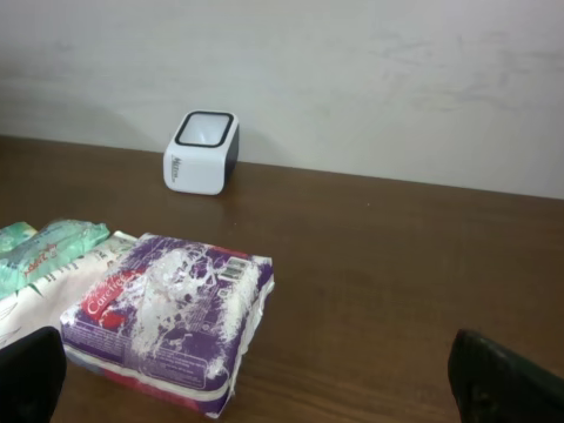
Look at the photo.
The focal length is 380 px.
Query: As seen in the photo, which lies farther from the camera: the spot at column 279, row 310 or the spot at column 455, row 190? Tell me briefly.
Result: The spot at column 455, row 190.
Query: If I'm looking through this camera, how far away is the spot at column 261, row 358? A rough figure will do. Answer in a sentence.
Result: It's 12 in away.
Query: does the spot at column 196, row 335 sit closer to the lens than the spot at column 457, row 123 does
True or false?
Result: True.
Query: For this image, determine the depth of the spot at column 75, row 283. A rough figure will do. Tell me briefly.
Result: Estimated at 12 in.
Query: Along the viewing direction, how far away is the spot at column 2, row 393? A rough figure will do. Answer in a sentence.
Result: It's about 3 in away.
